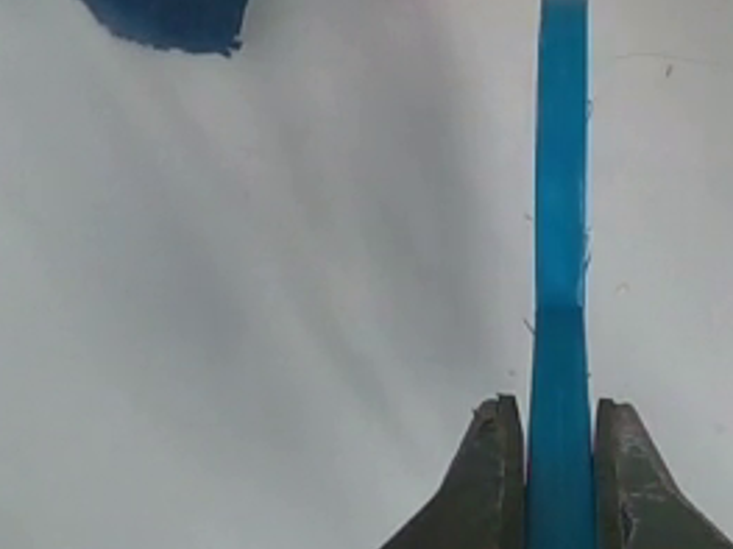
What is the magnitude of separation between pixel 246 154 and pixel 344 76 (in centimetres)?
3.6

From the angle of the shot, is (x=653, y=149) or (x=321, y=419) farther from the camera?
(x=321, y=419)

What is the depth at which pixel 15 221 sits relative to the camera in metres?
0.341

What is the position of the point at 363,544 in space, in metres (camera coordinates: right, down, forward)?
(0.000, 0.079, 0.325)

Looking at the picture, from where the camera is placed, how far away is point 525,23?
29.3 centimetres

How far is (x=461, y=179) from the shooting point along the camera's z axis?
0.994 ft

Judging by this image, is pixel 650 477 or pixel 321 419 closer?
pixel 650 477

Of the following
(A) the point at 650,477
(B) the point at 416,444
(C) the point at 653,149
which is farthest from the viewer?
(B) the point at 416,444

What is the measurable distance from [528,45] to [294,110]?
0.068 meters

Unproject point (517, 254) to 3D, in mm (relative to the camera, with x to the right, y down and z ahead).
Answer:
(42, -5, 301)

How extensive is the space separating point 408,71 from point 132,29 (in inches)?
2.97

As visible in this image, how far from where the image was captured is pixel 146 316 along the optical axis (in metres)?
0.334

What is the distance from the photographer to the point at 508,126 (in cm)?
29.7

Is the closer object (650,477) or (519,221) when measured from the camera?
(650,477)

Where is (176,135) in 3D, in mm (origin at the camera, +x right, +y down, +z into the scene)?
(-52, -40, 324)

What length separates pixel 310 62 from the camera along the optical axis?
31.1 centimetres

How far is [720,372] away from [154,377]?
164 millimetres

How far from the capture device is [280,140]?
1.036 ft

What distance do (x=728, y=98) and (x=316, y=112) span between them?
0.114 metres

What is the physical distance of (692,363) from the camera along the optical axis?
11.47 inches

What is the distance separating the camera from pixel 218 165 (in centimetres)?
32.2

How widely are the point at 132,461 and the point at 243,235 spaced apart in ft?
0.252

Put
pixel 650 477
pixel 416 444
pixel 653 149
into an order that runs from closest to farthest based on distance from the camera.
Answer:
pixel 650 477, pixel 653 149, pixel 416 444
